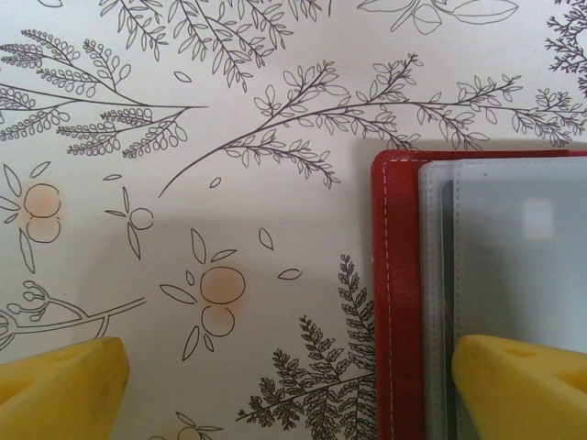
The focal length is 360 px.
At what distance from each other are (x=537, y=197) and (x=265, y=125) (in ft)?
0.25

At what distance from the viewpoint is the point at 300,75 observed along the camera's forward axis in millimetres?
108

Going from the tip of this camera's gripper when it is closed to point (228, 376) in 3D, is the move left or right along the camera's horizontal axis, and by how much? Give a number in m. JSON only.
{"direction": "left", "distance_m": 0.021}

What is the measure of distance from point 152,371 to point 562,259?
116 millimetres

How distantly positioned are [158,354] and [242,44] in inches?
3.73

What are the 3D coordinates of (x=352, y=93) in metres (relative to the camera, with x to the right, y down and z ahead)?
(0.017, -0.039, 0.108)

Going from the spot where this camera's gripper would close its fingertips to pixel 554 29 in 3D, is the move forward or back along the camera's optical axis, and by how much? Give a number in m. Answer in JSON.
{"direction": "forward", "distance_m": 0.018}

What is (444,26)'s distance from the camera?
0.11 m

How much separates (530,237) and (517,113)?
0.136 feet

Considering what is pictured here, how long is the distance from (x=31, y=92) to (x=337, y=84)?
92 millimetres

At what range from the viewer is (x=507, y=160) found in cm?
9.5

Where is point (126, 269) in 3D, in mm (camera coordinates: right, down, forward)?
(-49, 14, 102)

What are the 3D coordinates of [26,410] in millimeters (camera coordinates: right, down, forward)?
(-47, 33, 61)

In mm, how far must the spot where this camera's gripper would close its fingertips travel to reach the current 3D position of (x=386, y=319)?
25

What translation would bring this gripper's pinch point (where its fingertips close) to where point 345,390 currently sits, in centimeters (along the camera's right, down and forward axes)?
(1.2, 1.4, 0.7)

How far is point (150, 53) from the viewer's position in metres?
0.11

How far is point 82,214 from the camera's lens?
10.3cm

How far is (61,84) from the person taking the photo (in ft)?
0.35

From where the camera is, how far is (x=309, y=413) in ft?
0.33

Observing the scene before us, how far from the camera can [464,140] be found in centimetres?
10.8

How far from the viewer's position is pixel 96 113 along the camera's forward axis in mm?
106

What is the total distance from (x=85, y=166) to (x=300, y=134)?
64 millimetres
